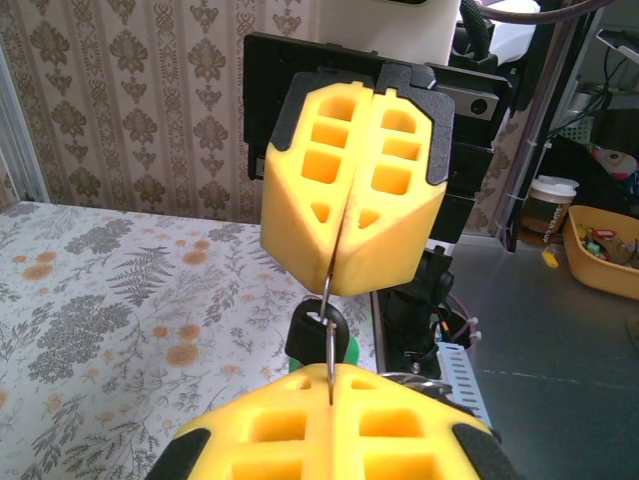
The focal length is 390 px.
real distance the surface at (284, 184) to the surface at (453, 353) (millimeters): 522
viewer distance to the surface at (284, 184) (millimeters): 100
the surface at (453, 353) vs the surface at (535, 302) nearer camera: surface at (453, 353)
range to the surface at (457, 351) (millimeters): 556
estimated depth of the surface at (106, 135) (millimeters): 778
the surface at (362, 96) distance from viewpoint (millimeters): 122
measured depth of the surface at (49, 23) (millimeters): 673
